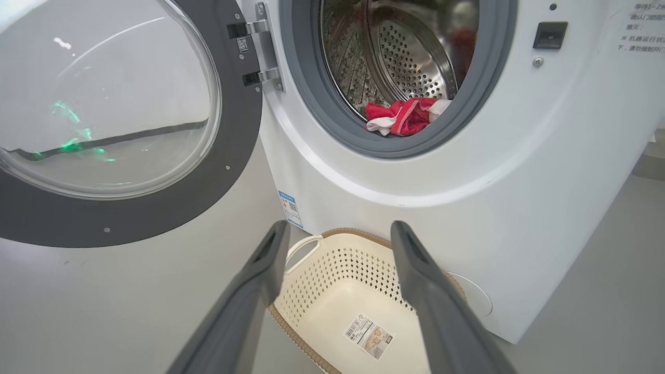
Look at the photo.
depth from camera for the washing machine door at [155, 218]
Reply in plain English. About 42 cm.
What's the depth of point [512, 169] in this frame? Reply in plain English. Estimated at 27 cm.
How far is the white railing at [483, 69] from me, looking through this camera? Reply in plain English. The camera can't see the white railing from here.
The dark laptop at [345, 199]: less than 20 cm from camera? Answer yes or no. I can't find the dark laptop in this picture.
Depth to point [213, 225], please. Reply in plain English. It's roughly 78 cm from the lens.
